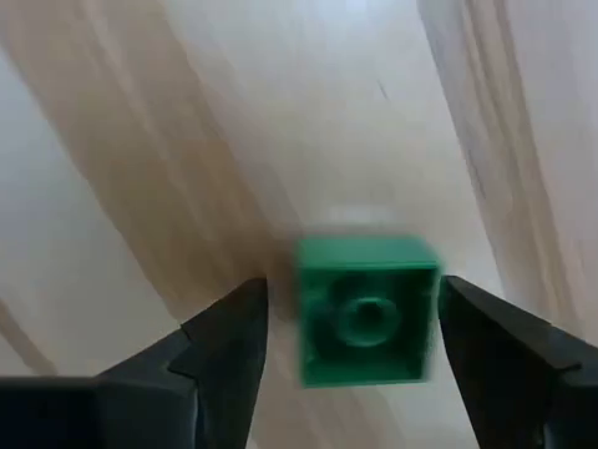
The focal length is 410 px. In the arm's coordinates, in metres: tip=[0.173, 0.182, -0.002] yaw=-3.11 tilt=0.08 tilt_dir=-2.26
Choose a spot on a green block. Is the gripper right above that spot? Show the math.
Green block: at (363, 311)
Going straight down, the gripper lands at: (352, 296)
Offset right in the picture ≈ 0.003 m
Offset up in the picture ≈ -0.005 m
Picture right, in the arm's axes = (cos(yaw), sin(yaw)) = (cos(-3.11), sin(-3.11)) = (-1.000, -0.032)
Picture up, in the arm's axes = (-sin(yaw), cos(yaw)) = (0.032, -1.000)
Move = offset right · picture right + offset up · picture up = 0.003 · (-1.000, -0.032) + (-0.005) · (0.032, -1.000) = (-0.003, 0.005) m
Target = tip + move = (0.173, 0.182) + (-0.003, 0.005) = (0.170, 0.187) m
Distance to move = √((-0.003)² + 0.005²) = 0.006 m
Lined up (within 0.02 m)? 0.006 < 0.02, so yes
